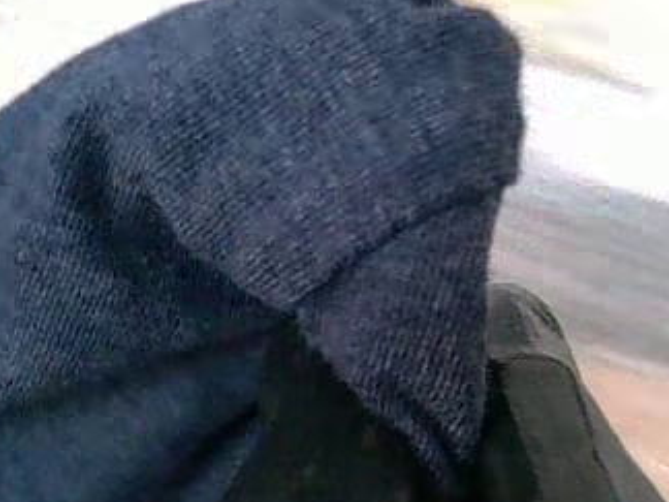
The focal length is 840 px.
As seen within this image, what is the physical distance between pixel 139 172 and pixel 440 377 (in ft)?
0.097

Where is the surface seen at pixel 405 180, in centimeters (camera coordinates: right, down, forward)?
(0.5, -0.5, 6.2)

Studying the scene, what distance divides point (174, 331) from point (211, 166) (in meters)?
0.019

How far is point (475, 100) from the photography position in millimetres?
63

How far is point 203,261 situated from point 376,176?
0.018 m

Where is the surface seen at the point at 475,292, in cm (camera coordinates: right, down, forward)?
(1.1, 0.3, 6.3)

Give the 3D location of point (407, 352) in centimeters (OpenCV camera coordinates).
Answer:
(0.5, 0.7, 6.1)

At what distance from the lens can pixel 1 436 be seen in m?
0.081

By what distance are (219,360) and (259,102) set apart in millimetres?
27

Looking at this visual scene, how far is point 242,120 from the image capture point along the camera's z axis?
0.217ft

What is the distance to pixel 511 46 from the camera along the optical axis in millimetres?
65

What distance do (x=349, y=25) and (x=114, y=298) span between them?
32 mm

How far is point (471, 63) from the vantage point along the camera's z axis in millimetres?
64

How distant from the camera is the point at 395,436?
0.062 metres

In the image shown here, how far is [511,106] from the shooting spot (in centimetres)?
6.4

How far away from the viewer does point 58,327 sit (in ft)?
0.249

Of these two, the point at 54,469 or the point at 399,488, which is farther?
the point at 54,469

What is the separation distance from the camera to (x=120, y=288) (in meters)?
0.075
